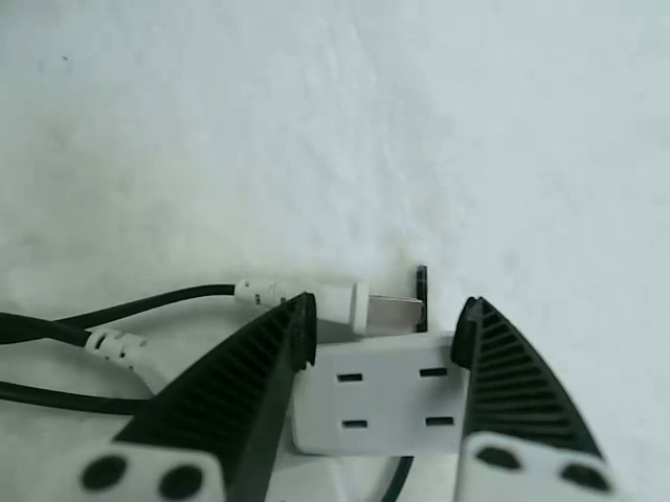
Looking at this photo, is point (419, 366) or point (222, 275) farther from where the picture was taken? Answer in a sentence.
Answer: It's point (222, 275).
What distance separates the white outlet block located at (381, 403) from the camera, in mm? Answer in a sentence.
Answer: It's 125 millimetres away.
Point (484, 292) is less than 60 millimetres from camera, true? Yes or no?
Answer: No.
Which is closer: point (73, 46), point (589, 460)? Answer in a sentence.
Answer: Point (589, 460) is nearer.
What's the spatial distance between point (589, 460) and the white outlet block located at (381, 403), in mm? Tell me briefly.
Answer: roughly 61 millimetres
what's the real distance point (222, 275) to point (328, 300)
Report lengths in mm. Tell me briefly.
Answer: Estimated: 38 millimetres.
